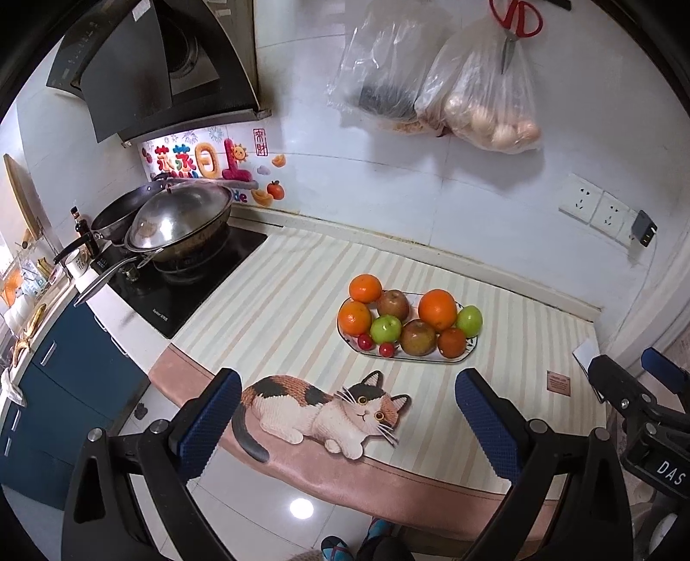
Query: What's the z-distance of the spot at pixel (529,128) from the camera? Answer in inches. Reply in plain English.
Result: About 11.2 in from the camera.
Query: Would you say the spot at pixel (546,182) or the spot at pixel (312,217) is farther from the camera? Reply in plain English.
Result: Probably the spot at pixel (312,217).
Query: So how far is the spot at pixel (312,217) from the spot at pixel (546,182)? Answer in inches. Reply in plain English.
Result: Just about 23.5 in.
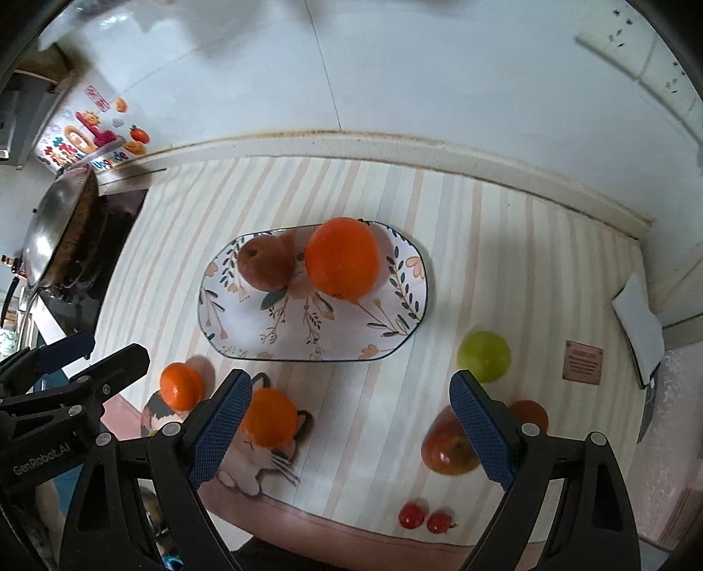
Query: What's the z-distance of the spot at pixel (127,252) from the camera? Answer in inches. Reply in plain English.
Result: About 16.1 in from the camera.
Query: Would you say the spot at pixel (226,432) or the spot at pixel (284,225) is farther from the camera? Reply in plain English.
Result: Probably the spot at pixel (284,225).
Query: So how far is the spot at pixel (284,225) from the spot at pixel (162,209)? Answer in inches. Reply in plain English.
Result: Just about 11.5 in.
